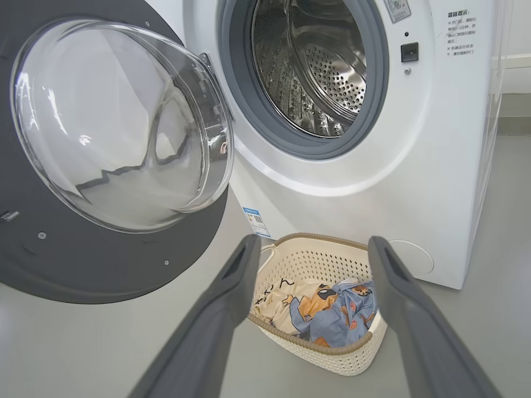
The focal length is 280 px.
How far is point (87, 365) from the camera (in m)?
0.618
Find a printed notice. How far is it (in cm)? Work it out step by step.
Location: (462, 21)
Edges: (447, 32), (475, 33)
Apparent size = sqrt((475 - 447)^2 + (33 - 32)^2) = 28 px
Physical size ≈ 2.8 cm
Depth = focal length * physical size / apparent size = 280 * 2.8 / 28 = 28.0 cm
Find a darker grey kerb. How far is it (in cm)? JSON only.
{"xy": [304, 145], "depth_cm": 54.5}
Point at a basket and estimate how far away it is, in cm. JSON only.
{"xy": [319, 257], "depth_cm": 61.4}
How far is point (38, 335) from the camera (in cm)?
73.9
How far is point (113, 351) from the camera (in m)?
0.632
